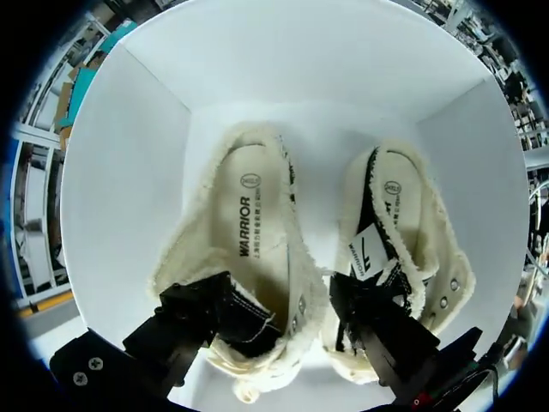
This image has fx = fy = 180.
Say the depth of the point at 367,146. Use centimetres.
16.9 cm
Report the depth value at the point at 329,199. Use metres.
0.172 m
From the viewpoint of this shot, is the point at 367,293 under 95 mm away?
yep
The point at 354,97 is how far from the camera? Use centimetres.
15.2 cm
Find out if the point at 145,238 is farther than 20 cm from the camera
nope
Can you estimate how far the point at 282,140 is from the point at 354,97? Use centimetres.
9.3 cm
